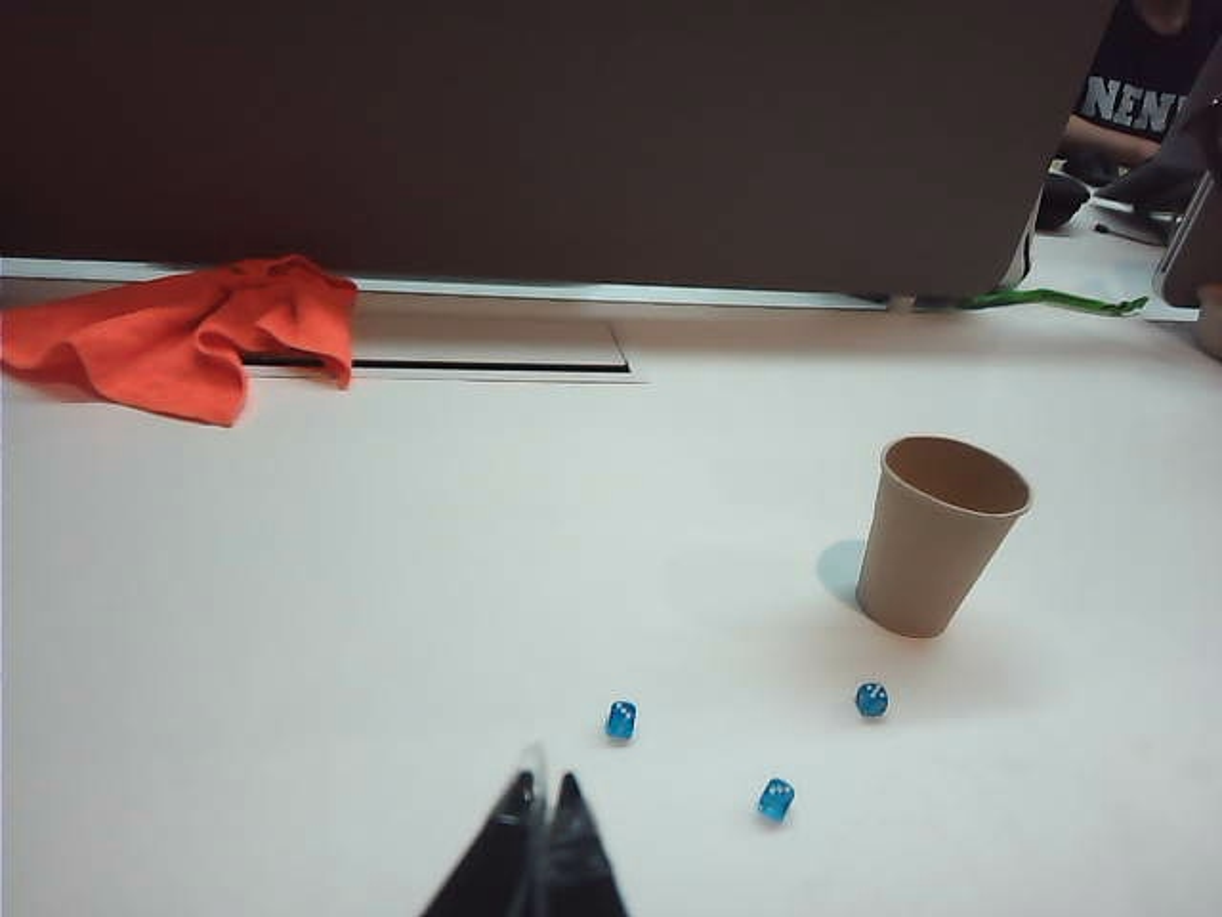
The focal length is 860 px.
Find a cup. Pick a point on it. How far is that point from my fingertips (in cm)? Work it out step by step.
Where the fingertips would meet: pixel (542, 808), depth ≈ 9.5 cm
Cup: pixel (930, 511), depth ≈ 43.4 cm
Forward = object depth − fingertip depth = 43.4 − 9.5 = 33.9 cm
Right of the fingertips ≈ 16.1 cm
Down from the fingertips ≈ -1.3 cm
Distance = √(forward² + right² + down²) = √(33.9² + 16.1² + (-1.3)²) = 37.6 cm
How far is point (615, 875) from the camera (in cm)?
34.2
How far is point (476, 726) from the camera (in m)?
0.39
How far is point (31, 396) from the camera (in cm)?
56.1
